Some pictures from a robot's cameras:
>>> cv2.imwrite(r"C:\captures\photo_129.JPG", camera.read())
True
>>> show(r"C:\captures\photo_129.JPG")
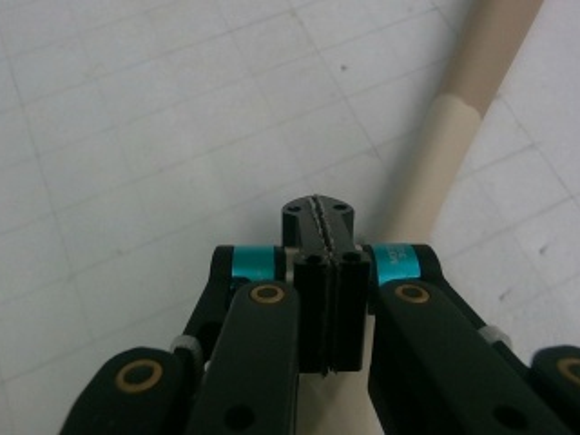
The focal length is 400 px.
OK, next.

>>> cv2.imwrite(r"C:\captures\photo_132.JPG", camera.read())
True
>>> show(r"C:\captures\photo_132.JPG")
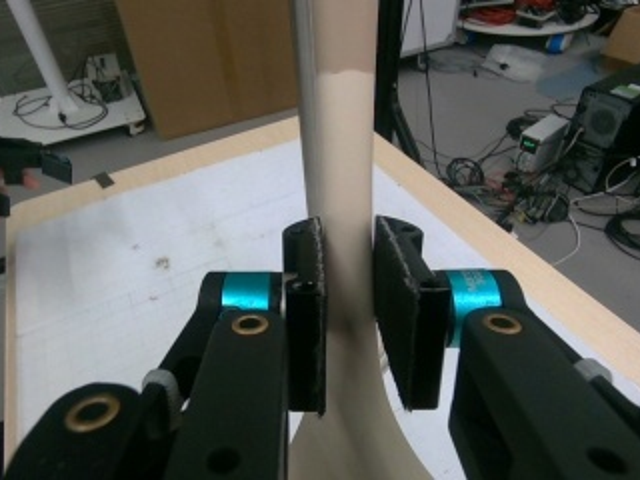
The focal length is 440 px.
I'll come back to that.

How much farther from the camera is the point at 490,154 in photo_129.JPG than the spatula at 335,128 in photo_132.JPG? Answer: 3.1 cm
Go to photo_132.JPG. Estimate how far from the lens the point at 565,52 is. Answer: 251.6 cm
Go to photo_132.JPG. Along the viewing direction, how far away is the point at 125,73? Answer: 226.3 cm
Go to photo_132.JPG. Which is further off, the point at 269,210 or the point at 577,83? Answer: The point at 577,83
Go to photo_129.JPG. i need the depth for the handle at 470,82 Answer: 12.9 cm
